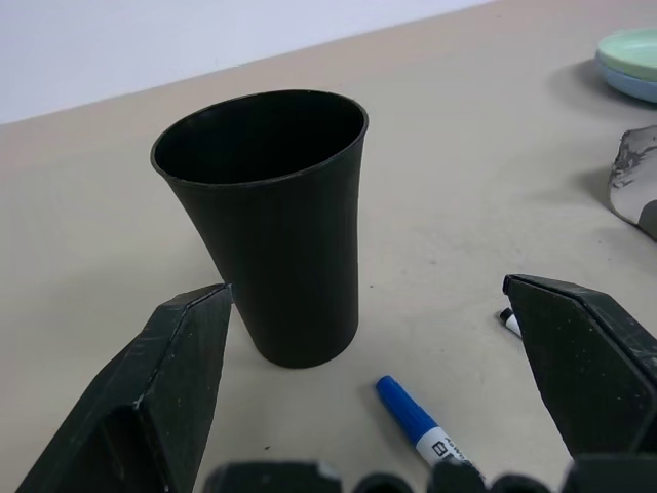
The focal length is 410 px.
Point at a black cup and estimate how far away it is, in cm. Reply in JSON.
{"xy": [295, 230], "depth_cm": 14.2}
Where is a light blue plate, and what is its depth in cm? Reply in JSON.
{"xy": [644, 89], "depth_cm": 34.5}
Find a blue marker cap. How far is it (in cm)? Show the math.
Pixel: (409, 415)
Edge pixels: (381, 379), (424, 433)
Span in the image = sqrt((424 - 381)^2 + (433 - 379)^2) = 69 px
True span: about 2.9 cm
Depth = focal length * true span / span in the image = 410 * 2.9 / 69 = 17.2 cm
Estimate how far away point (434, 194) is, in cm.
29.5
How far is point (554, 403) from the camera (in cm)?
8.4
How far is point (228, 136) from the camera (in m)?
0.18
